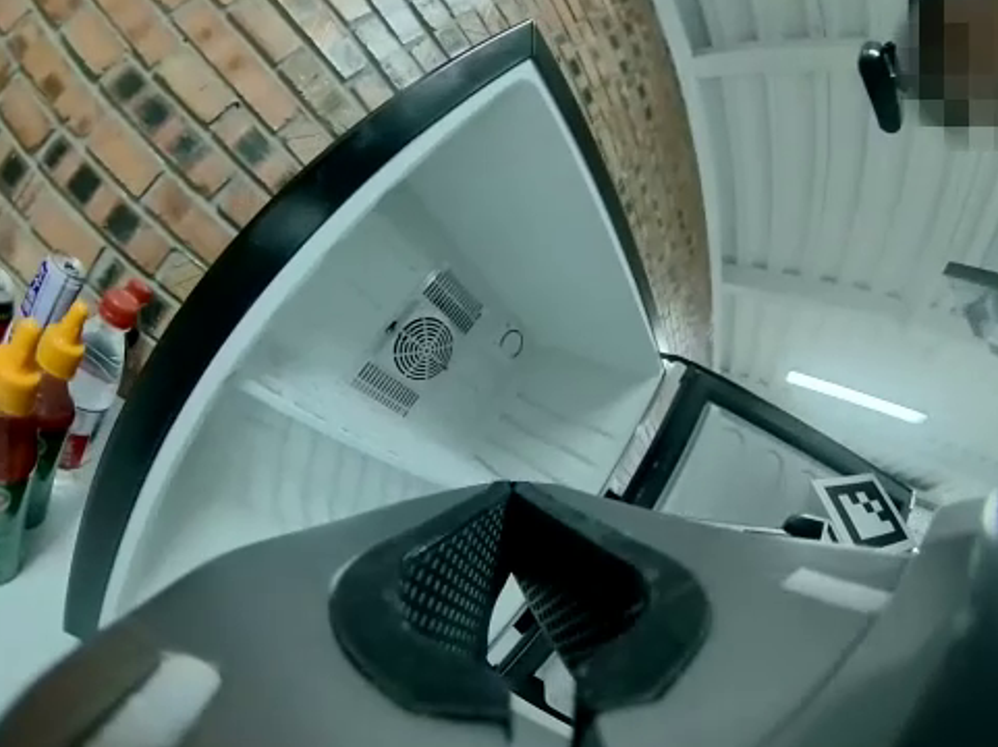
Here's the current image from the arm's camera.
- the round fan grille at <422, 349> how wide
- 7.3 cm
